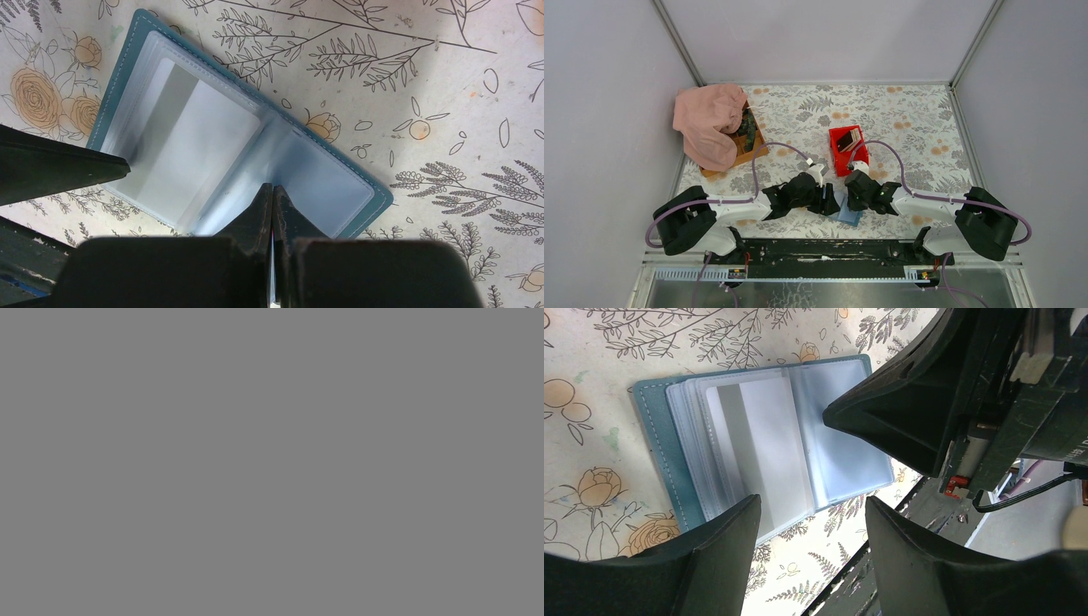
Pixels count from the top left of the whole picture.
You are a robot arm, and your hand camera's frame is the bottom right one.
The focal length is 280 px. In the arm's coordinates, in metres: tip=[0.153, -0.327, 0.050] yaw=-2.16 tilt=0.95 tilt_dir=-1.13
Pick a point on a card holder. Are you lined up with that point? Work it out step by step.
Card holder: at (659, 456)
Where the gripper would land if lowered vertically: (785, 490)
Offset right in the image: about -0.068 m
Offset up in the image: about 0.024 m
Image right, in the arm's axes = (cos(yaw), sin(yaw)) = (cos(-2.16), sin(-2.16)) = (-0.556, -0.831)
Image up, in the arm's axes = (-sin(yaw), cos(yaw)) = (0.831, -0.556)
Move = offset right * image right + offset up * image up = -0.068 * (-0.556, -0.831) + 0.024 * (0.831, -0.556) = (0.058, 0.043) m
New position = tip + move = (0.153, -0.327) + (0.058, 0.043) = (0.211, -0.284) m
Length of the move = sqrt(0.058^2 + 0.043^2) = 0.072 m
Lined up (within 0.02 m)? 0.072 >= 0.02, so no
